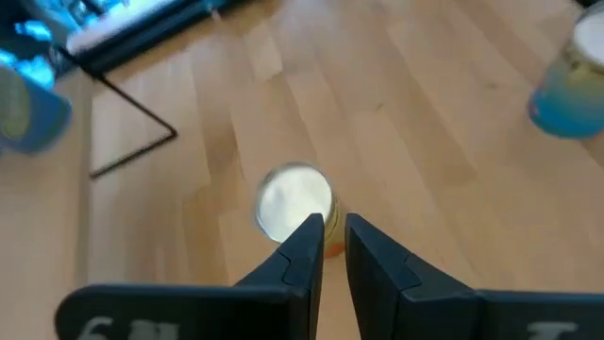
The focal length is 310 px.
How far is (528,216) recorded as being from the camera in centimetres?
27.3

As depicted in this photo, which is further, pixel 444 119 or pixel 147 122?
pixel 147 122

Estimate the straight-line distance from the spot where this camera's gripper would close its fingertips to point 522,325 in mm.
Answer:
76

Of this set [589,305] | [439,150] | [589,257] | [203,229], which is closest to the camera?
[589,305]

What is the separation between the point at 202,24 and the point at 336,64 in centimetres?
27.9

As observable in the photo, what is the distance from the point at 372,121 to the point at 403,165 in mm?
67

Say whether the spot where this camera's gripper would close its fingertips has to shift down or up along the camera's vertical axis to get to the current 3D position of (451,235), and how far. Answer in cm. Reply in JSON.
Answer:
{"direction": "down", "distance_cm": 4.0}

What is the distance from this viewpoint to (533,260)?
0.854ft

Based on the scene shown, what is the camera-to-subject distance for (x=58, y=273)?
0.737 feet

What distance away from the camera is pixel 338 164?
0.351m

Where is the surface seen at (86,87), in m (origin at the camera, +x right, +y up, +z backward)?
(-0.226, 0.089, -0.313)

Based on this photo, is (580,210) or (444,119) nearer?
(580,210)

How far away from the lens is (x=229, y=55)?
478mm

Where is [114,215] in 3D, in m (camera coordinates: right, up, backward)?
(-0.269, -0.060, -0.430)

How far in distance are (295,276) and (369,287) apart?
0.024 meters

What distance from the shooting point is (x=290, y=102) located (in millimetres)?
406

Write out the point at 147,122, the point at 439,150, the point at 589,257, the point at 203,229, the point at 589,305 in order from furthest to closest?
the point at 147,122
the point at 203,229
the point at 439,150
the point at 589,257
the point at 589,305

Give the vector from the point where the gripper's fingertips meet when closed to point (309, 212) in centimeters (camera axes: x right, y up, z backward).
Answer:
(-0.7, -1.1, -12.6)

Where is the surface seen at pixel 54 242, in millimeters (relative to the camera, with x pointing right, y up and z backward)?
(-197, -54, -237)

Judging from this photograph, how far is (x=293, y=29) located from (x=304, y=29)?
1.9 cm

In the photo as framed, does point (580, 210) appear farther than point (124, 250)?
No

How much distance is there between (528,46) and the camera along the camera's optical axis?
0.331 meters

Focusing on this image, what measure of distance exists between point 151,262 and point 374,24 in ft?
1.394

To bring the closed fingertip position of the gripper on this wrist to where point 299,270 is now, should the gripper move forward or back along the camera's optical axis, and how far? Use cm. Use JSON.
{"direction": "back", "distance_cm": 4.5}

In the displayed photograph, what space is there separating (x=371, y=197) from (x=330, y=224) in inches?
4.12

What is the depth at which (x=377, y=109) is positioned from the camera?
36.1cm

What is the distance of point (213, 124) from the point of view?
435 millimetres
